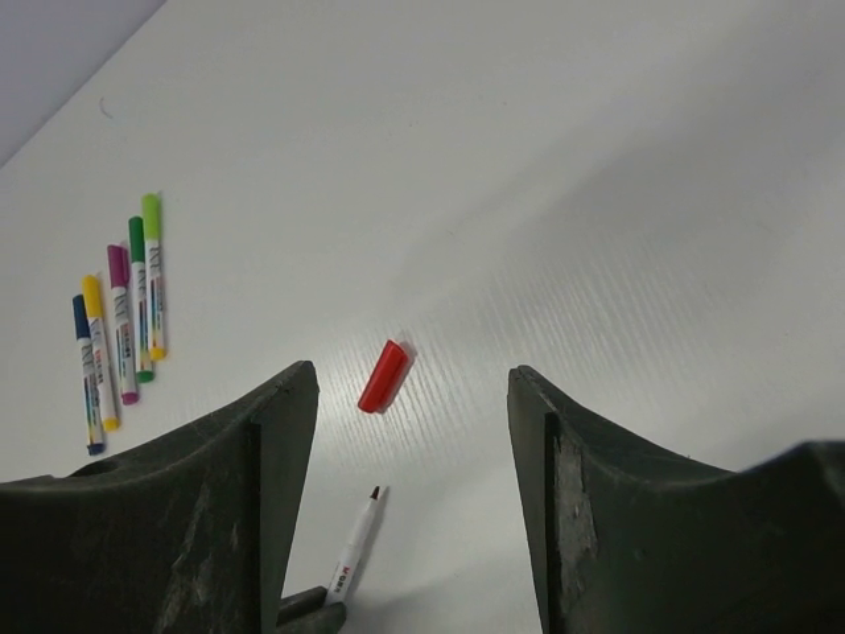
What forward distance along the gripper's pointing direction separates the fingertips from the pen at pixel <119, 276>? Use m. -> 0.212 m
How far does the hand have to reach forward to get level with the green cap at pixel <151, 205>? Use m. -> 0.256 m
Where does the pen at pixel <119, 276> sit laterally compared with the fingertips? Use m. -> left 0.257 m
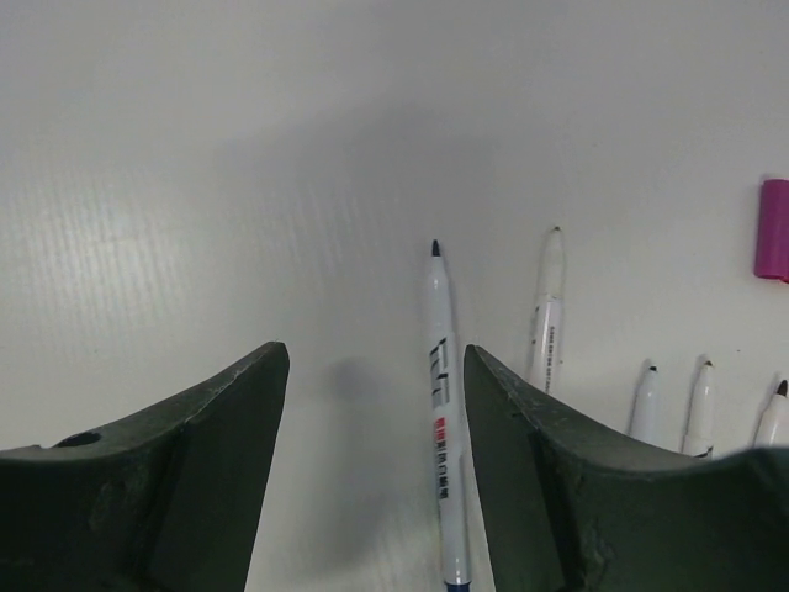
What forward distance along the gripper's pointing direction separates the fingertips from the purple cap? Use m. -> 0.058 m
How far does the hand have to reach forward to get level with the white pen at pixel <445, 360>? Use m. -> 0.020 m
Where does the purple cap sit laterally compared with the fingertips? Use m. -> right 0.154 m
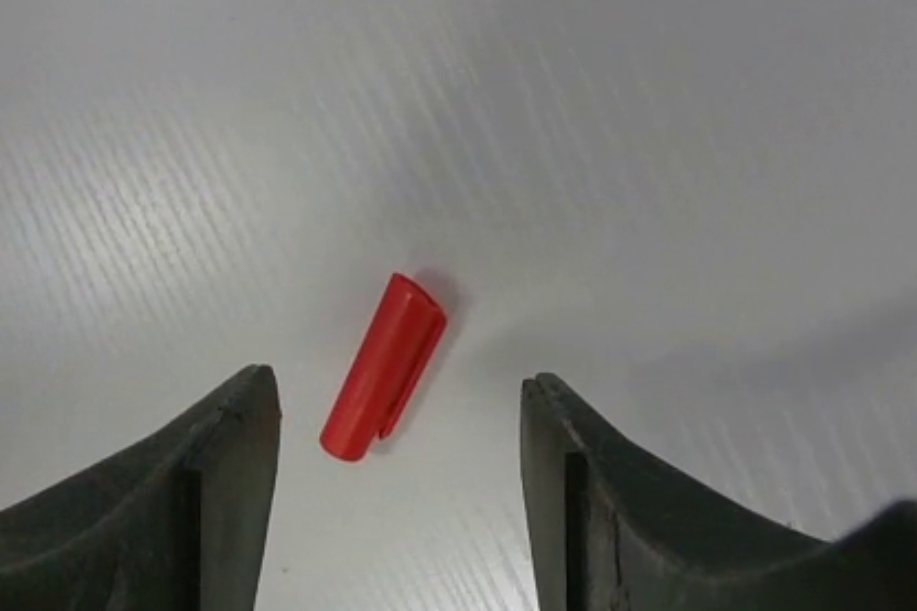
What forward distance along the gripper's pointing direction separates the fingertips from the red cap? Use m. -> 0.028 m
Where does the red cap sit laterally compared with the fingertips? Use m. -> left 0.002 m
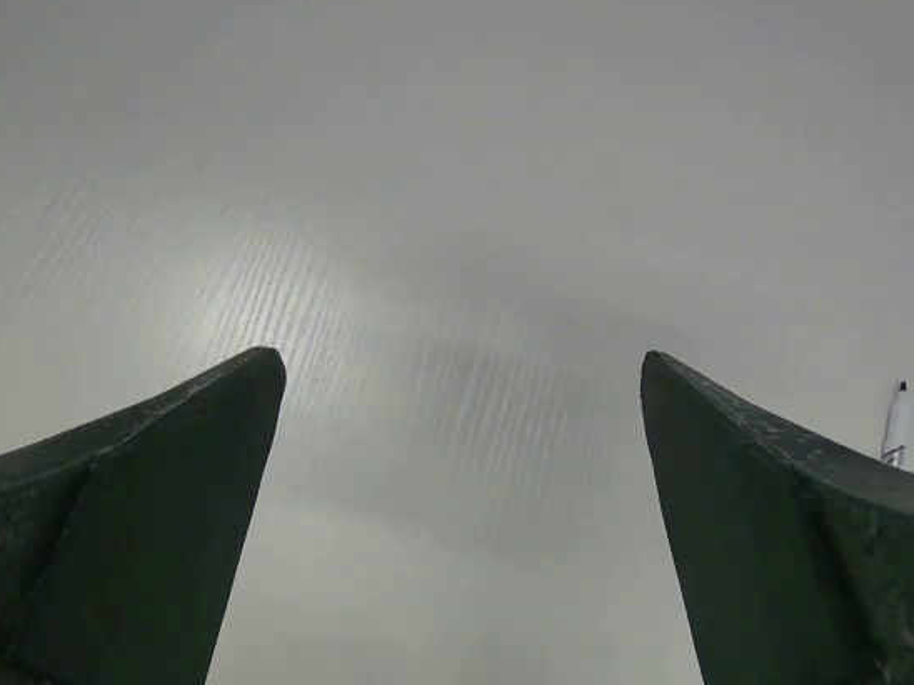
What forward distance along the gripper's pointing direction separates the fingertips from the white pen at pixel <893, 444>? Use m. -> 0.070 m
Where does the white pen at pixel <893, 444> sit laterally compared with the fingertips? Use m. -> right 0.202 m
